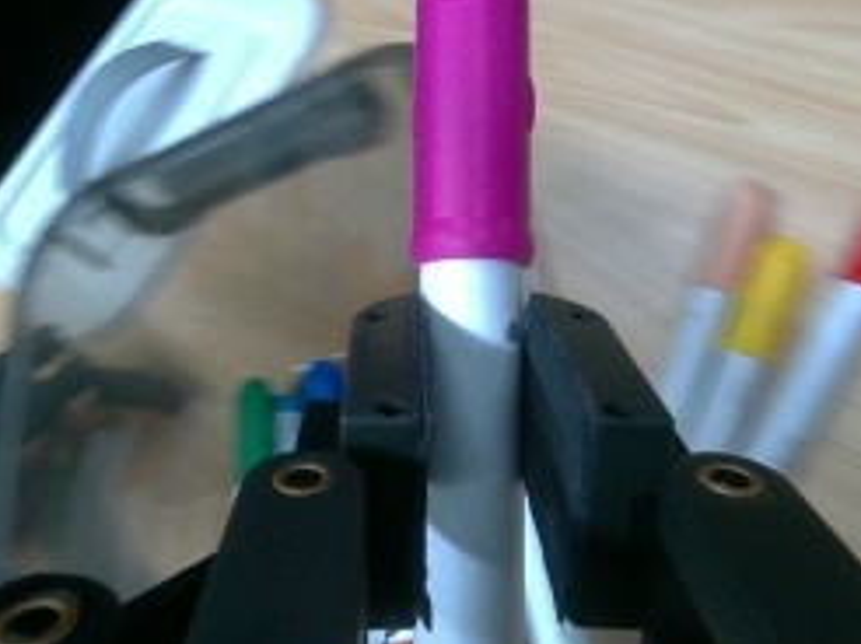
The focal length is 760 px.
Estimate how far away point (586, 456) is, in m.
0.075
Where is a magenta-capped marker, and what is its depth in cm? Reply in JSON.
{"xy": [474, 89], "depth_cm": 10.0}
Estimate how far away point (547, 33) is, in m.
0.358
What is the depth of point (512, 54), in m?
0.102
